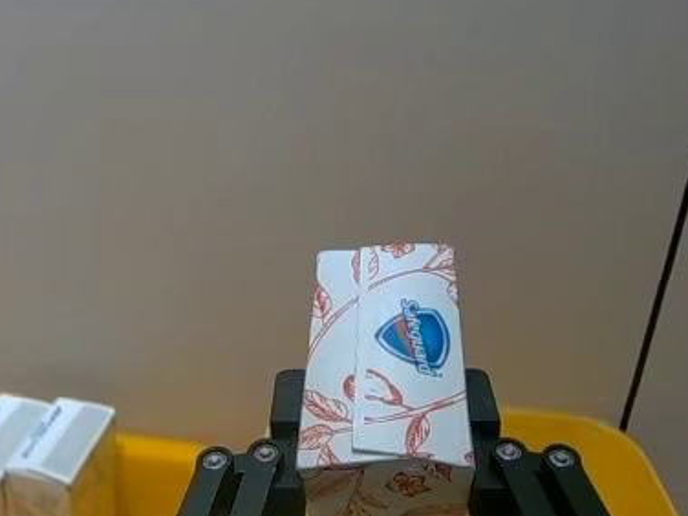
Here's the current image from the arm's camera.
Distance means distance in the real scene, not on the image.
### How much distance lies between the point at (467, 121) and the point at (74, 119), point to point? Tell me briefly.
Around 193 mm.

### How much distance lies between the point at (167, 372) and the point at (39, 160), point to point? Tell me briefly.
Around 138 mm.

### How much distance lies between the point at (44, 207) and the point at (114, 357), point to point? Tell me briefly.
Around 96 mm.

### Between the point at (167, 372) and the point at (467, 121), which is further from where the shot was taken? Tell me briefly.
The point at (167, 372) sits farther back.

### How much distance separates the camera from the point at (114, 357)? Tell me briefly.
Looks like 417 mm.

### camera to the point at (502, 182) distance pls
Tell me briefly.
Its depth is about 348 mm.

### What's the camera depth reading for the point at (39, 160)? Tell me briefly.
Close to 367 mm.

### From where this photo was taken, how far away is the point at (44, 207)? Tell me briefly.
378 mm.

